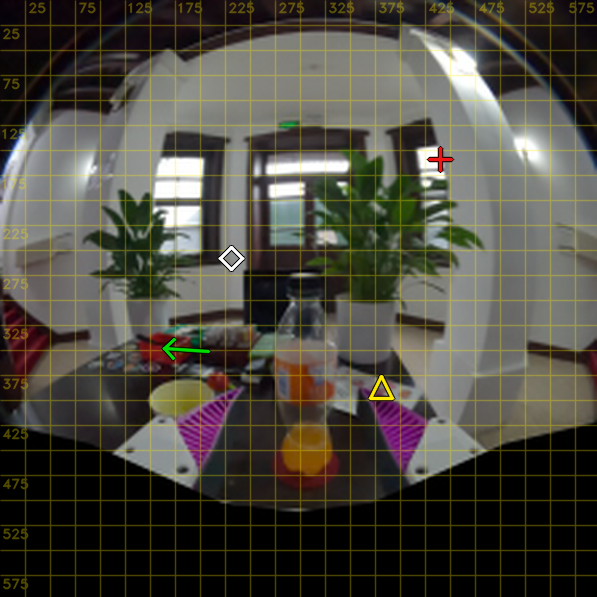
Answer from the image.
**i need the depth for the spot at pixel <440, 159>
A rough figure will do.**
The depth is 2.2 m.

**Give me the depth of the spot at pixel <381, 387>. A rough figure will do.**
Looks like 0.4 m.

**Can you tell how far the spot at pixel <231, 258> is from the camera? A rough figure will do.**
It's roughly 3.2 m from the lens.

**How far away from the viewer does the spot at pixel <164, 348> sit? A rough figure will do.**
It's 0.5 m away.

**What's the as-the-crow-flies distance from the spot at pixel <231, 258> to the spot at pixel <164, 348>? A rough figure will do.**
Best guess: 2.8 m.

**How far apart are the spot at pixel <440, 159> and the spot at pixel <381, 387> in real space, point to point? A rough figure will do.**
Roughly 3.2 m.

